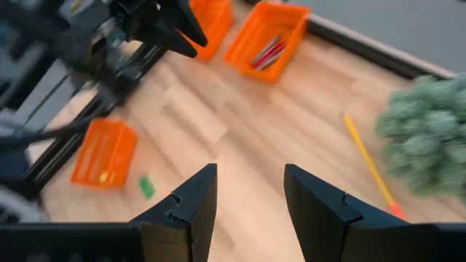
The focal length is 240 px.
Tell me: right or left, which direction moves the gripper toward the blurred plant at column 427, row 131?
Right
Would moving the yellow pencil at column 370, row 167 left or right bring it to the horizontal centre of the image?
Left
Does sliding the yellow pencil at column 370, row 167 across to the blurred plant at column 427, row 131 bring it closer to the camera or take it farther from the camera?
Closer
